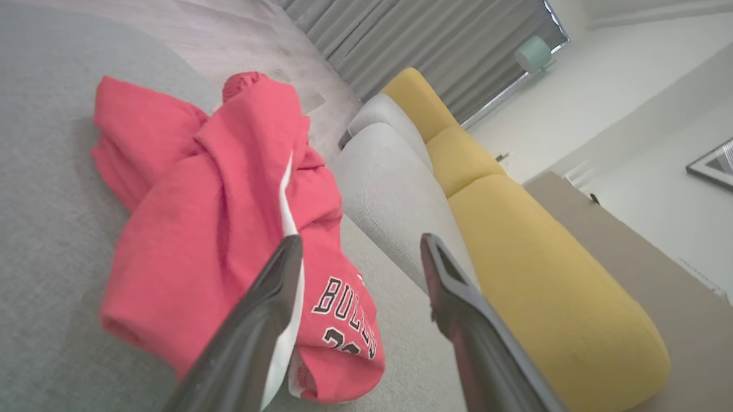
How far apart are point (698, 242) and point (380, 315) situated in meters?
1.578

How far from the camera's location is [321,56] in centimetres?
322.7

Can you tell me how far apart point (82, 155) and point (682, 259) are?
5.790ft

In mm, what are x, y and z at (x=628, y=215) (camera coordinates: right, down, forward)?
(1313, 46, 1504)

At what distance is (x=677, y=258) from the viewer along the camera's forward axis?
1.188 meters

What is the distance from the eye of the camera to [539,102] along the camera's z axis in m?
2.588

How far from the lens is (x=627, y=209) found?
60.47 inches

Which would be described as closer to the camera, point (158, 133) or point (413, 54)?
point (158, 133)

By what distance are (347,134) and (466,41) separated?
220.6 centimetres

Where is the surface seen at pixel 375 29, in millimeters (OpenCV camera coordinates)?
(94, -1849, 3222)

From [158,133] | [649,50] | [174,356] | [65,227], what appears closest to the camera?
[174,356]

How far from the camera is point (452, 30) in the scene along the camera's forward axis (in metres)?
3.196

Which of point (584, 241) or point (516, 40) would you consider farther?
point (516, 40)

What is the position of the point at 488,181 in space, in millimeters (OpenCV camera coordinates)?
(631, -127, 1583)

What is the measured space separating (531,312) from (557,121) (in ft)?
5.939

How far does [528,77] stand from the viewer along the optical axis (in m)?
3.192

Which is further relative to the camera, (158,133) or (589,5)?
(589,5)

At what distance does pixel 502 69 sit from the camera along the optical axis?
3329 millimetres

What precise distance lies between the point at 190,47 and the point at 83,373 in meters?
1.354

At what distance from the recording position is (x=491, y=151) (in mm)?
2506

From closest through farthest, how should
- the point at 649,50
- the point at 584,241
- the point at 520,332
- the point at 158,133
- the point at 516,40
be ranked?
the point at 158,133 → the point at 520,332 → the point at 584,241 → the point at 649,50 → the point at 516,40

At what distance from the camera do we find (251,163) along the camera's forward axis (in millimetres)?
169

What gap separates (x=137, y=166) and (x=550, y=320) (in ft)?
3.020
